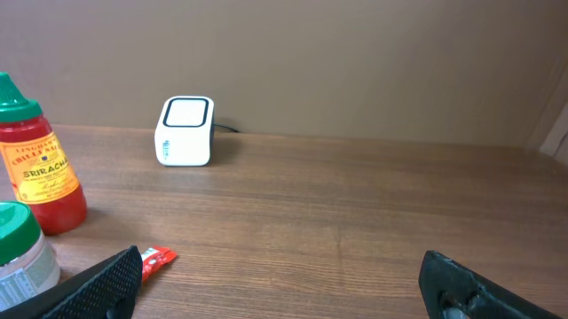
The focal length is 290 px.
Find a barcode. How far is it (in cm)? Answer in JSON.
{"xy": [16, 288], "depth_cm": 23.7}
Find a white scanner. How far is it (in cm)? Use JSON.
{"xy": [184, 128], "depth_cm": 47.6}
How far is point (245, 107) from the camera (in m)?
0.610
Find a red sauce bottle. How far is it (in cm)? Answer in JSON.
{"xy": [46, 185], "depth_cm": 31.0}
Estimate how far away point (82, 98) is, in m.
0.612
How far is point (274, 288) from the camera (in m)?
0.288
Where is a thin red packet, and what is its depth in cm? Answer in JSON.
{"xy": [158, 255], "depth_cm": 30.6}
